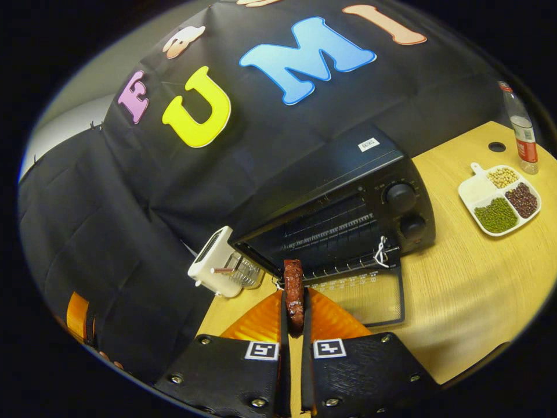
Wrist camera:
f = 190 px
Report the depth value at the point at [340, 128]. Answer in inches. Leave out the unit. Answer: 18
What distance is the point at [187, 155] from the camera at (inches)? Leave out the unit. Answer: 25
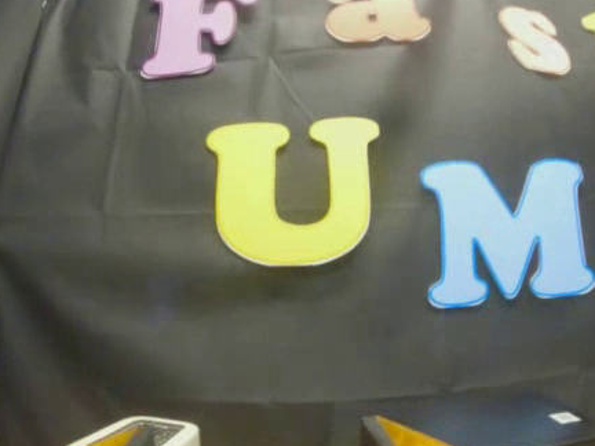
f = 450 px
Report the depth value at the oven near [510, 423]. Answer in inches. Leave out the unit. Answer: 19
What distance is the point at [397, 377] from the camera at (inches)? Leave out the unit. Answer: 30
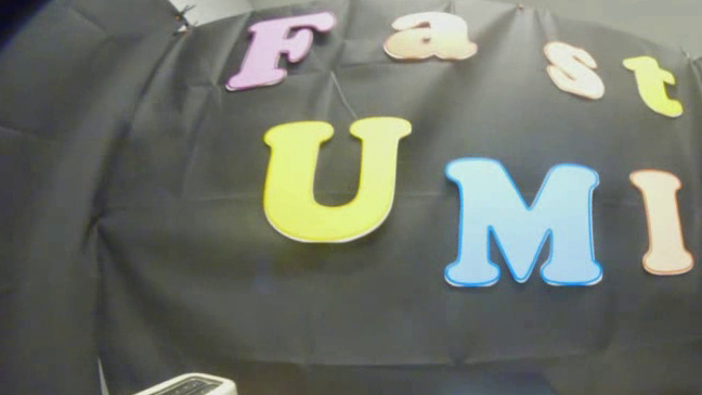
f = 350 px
Report the depth value at the point at [629, 42]. Answer in inches. Leave out the unit. Answer: 34
What distance is the point at [467, 144] from the camera at (inches)? Leave out the unit. Answer: 31
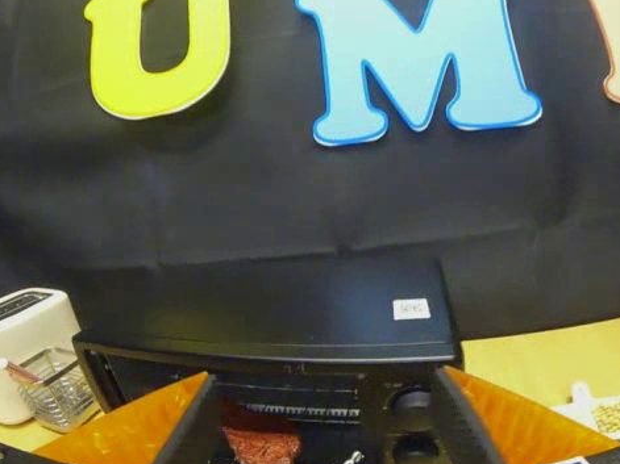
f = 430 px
Report the depth value at the food near [261, 448]. Answer in inches. Leave out the unit. Answer: 12
What distance is the point at [439, 185] from the camera at (inches)? Leave out the unit. Answer: 23
